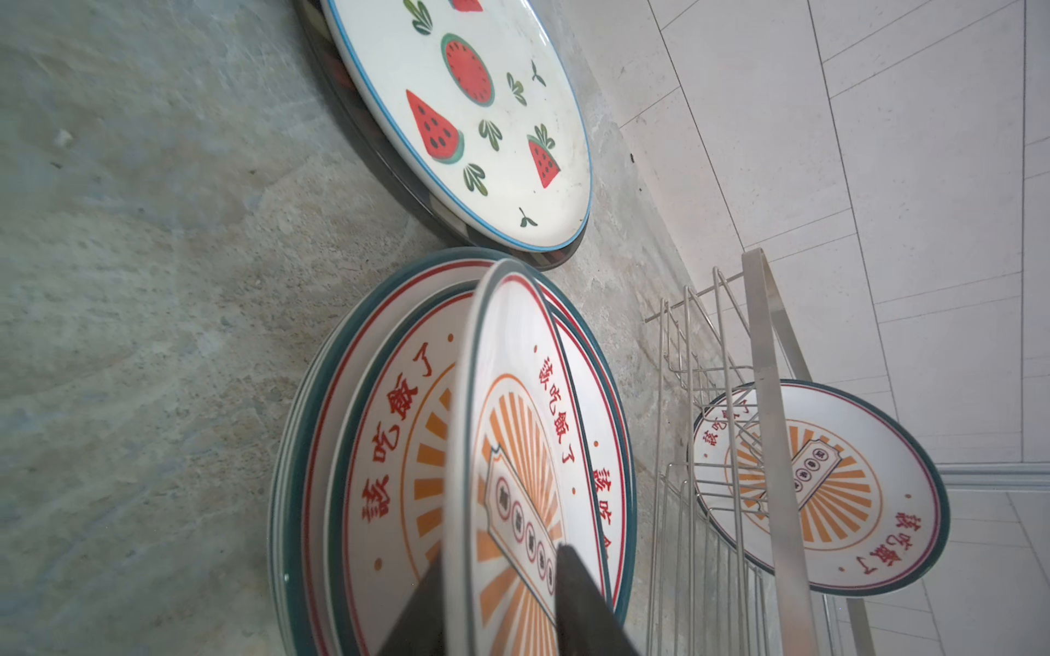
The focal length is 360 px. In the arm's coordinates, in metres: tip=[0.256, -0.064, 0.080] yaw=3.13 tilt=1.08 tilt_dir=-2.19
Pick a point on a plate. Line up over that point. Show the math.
Plate: pixel (869, 488)
Spot straight below the gripper: (502, 561)
Offset right in the image ≈ 0.373 m
Offset up in the image ≈ 0.014 m
Image right, in the arm's axes = (cos(yaw), sin(yaw)) = (cos(3.13), sin(3.13)) = (-1.000, 0.012)
Image up, in the arm's axes = (-sin(yaw), cos(yaw)) = (-0.012, -1.000)
Move = offset right × image right + offset up × image up = 0.373 × (-1.000, 0.012) + 0.014 × (-0.012, -1.000) = (-0.373, -0.010) m
Target = tip + move = (0.256, -0.064) + (-0.373, -0.010) = (-0.117, -0.074) m
Distance to move = √((-0.373)² + (-0.010)²) = 0.373 m
Lined up to begin with (within 0.02 m)? 0.373 ≥ 0.02, so no
